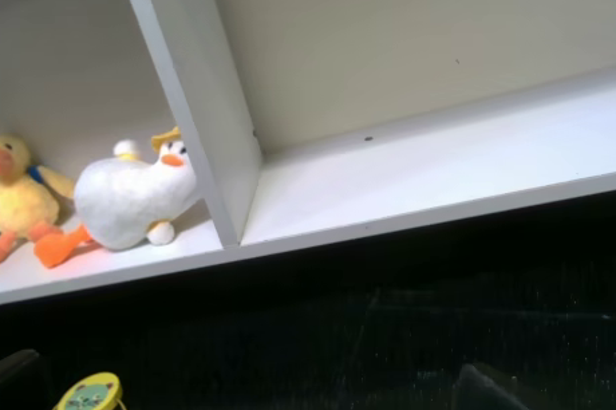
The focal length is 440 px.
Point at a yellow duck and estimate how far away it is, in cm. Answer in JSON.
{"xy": [15, 194], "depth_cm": 44.5}
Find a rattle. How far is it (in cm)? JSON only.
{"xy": [87, 403], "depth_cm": 32.9}
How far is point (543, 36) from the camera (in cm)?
41.6
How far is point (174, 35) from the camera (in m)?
0.28
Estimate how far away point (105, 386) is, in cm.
34.3
